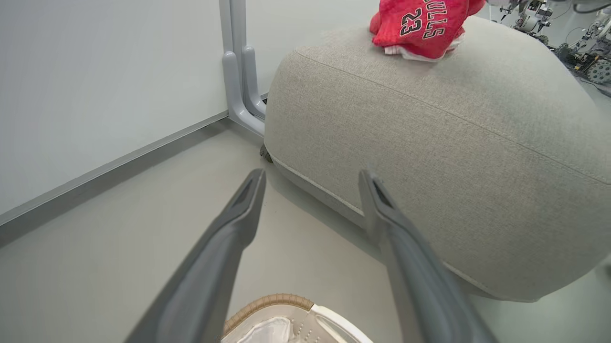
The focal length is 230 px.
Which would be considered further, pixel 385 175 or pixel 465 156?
pixel 385 175

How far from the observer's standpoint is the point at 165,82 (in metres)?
0.484

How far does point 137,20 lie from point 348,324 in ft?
1.843

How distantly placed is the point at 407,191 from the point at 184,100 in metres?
0.515

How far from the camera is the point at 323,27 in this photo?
843 mm

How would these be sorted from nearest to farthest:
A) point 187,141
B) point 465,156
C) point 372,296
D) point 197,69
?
point 465,156 < point 372,296 < point 197,69 < point 187,141

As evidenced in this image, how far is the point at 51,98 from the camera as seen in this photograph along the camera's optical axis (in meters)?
0.341

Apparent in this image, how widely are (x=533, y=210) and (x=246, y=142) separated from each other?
2.038ft

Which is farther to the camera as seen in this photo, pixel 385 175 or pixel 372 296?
pixel 372 296

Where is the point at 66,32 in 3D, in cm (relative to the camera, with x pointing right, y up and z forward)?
(-35.7, 19.6, 32.1)

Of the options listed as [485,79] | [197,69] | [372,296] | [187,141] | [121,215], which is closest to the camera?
[485,79]

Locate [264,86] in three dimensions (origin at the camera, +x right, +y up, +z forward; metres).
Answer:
(-0.131, 0.248, 0.745)

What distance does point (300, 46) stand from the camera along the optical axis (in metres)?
0.398

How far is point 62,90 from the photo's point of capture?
1.148 feet

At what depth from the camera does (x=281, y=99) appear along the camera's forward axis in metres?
0.405

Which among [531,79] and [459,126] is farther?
[531,79]

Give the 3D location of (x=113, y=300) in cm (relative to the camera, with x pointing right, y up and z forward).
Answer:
(-30.9, -22.2, 35.3)

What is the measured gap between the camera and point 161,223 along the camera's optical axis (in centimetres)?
46.2

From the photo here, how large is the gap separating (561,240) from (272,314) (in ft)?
1.163

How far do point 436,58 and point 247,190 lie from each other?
35.1 centimetres

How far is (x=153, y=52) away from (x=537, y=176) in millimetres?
632

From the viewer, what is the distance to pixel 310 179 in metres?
0.449

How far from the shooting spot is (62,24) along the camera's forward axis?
1.026ft
